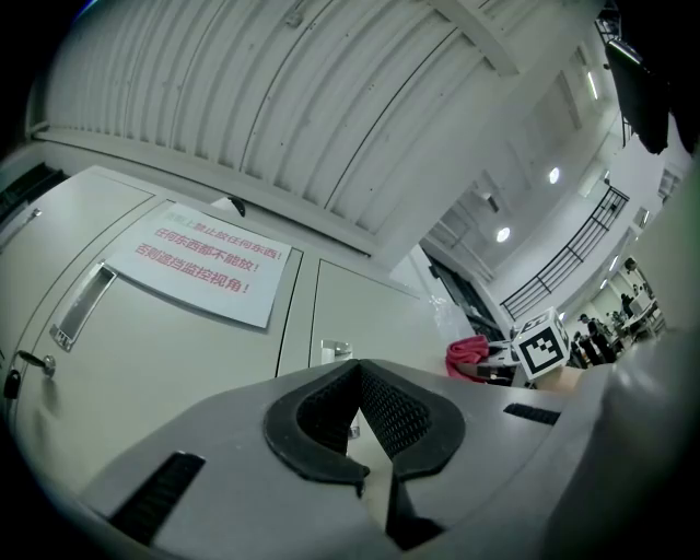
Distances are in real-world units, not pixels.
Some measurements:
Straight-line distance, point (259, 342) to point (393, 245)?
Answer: Estimated: 120.6 centimeters.
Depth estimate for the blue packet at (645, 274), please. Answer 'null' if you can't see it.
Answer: null
